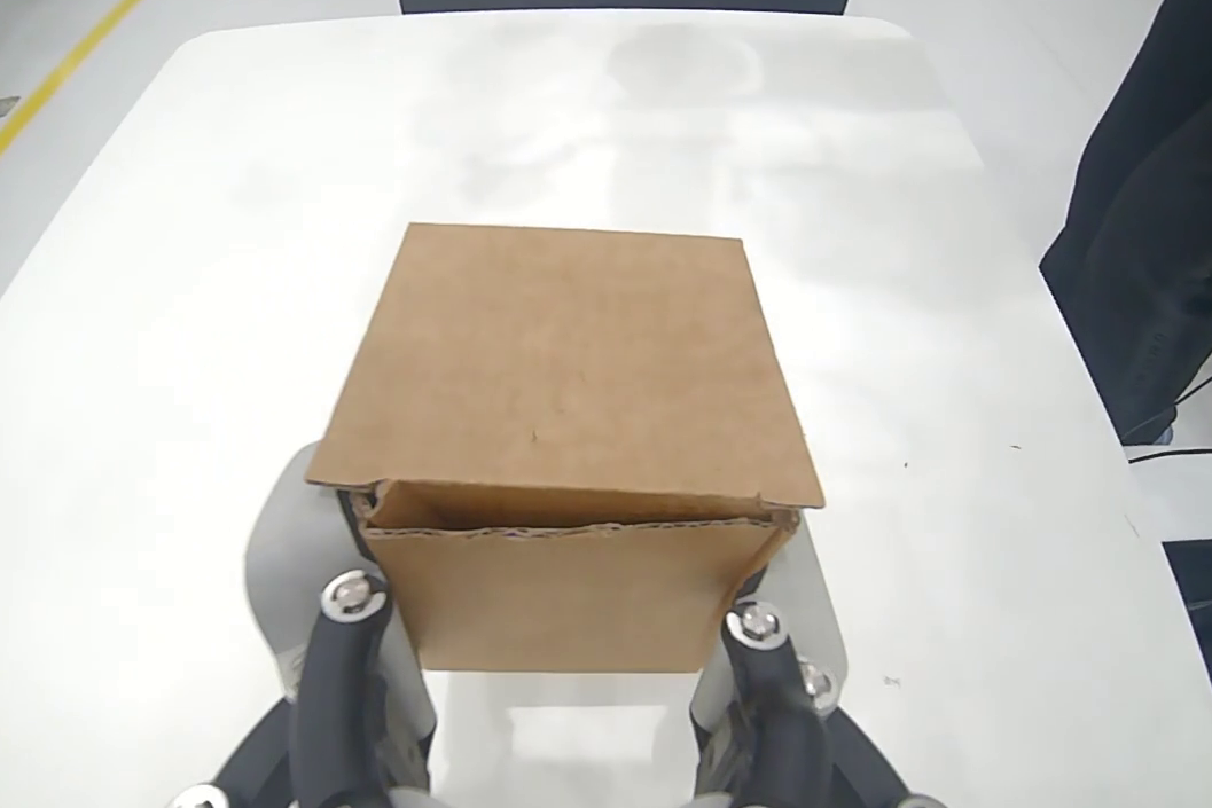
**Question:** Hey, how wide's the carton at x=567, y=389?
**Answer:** 8.2 cm.

